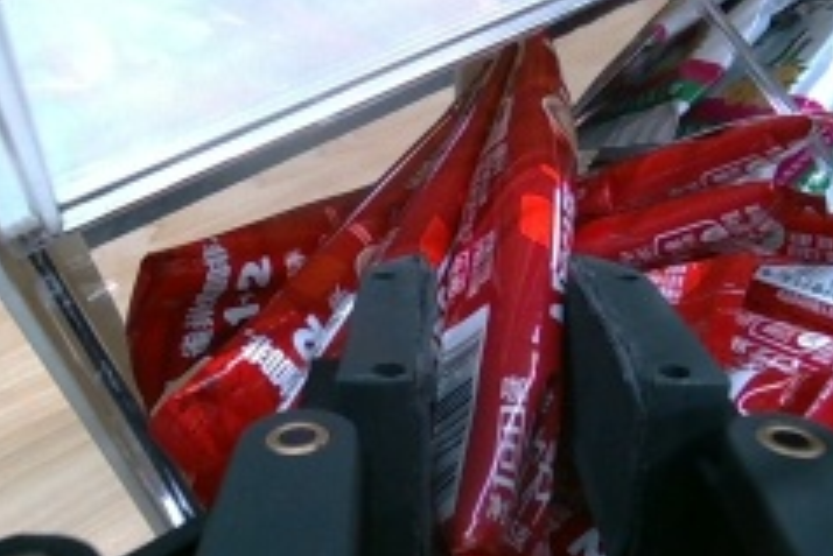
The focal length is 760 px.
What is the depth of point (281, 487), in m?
0.06
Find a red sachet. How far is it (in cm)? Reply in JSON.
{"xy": [498, 417], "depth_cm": 8.4}
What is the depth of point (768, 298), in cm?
12.5
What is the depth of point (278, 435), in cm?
6.9
